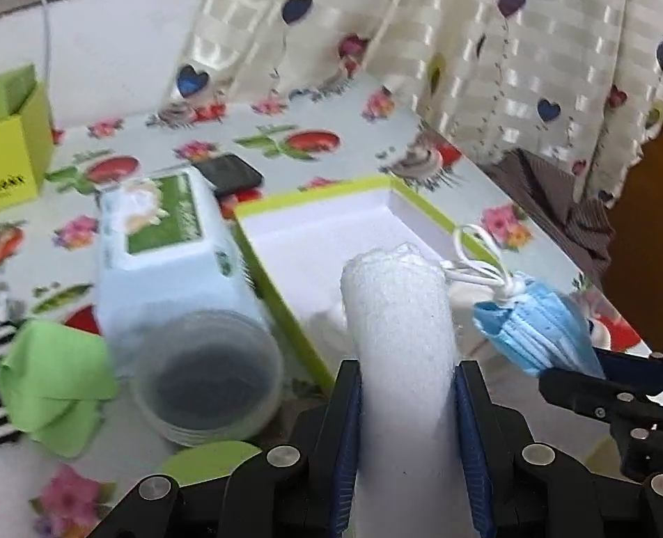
Operator: Let me know the depth of the surface at [207, 275].
Robot: 23 cm
Operator: What is the depth value of the surface at [82, 3]?
Robot: 41 cm
Operator: Estimate the camera's range to the surface at [162, 310].
Robot: 22 cm
